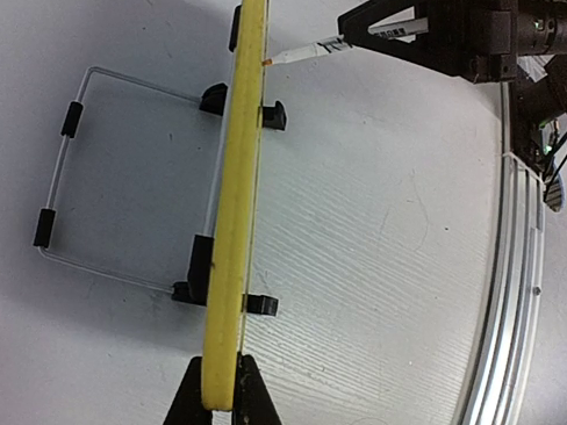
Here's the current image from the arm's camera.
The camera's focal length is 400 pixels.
Query: State the distance between the gripper fingertips and the marker seen at (335, 44). Measure in mm. A rough figure will do.
Result: It's 204 millimetres.
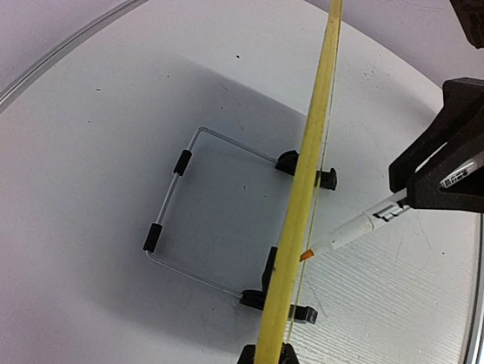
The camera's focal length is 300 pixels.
Query: State the distance between the gripper fingertips and the marker seen at (391, 208). Measure in mm. A rough figure will do.
Result: It's 82 millimetres.
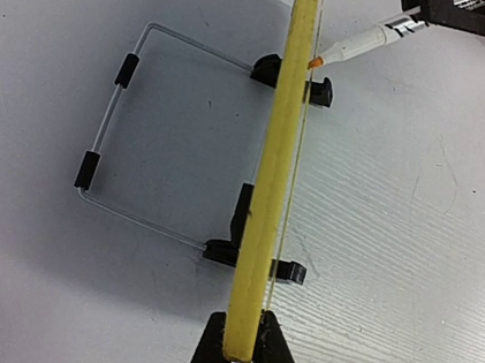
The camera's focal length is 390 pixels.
Query: State the distance between the gripper fingertips and the marker. Measure in mm. A rough figure will do.
Result: It's 132 millimetres.
